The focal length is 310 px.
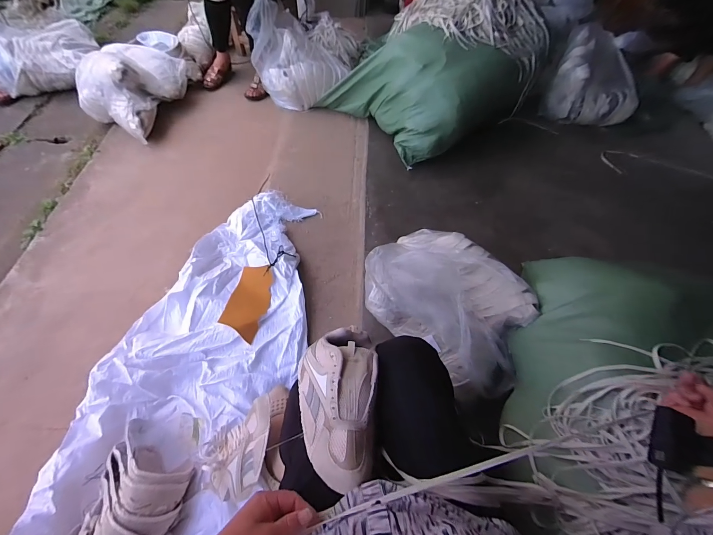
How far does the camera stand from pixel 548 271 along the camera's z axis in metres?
1.032

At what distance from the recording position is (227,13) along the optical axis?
55.00 inches

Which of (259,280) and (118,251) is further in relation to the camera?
(118,251)

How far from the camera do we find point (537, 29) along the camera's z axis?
1.395m

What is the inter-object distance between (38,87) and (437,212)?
2125 millimetres

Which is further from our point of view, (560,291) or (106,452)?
(560,291)

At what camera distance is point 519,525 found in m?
0.578

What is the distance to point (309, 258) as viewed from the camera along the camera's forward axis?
1.114m

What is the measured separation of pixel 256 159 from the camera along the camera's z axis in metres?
1.419

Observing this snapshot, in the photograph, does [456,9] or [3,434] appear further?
[456,9]

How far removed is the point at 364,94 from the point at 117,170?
113.3 centimetres

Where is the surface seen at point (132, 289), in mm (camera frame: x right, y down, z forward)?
(-769, 75, 1068)

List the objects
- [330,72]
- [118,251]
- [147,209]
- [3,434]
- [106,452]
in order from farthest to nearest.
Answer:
[330,72] > [147,209] > [118,251] > [3,434] > [106,452]

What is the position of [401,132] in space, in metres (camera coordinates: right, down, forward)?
(0.193, -0.578, 1.333)

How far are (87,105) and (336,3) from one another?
1.690m

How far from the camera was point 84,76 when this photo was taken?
4.508 ft

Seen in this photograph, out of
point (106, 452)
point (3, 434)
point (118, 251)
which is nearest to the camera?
point (106, 452)

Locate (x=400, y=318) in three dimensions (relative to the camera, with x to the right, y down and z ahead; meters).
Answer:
(0.120, 0.138, 0.847)

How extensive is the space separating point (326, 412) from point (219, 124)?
1.530m

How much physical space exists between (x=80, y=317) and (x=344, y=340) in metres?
0.982

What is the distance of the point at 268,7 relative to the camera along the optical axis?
54.81 inches

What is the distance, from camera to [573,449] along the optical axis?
1.893 ft

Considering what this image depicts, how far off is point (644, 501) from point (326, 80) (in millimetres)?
1684
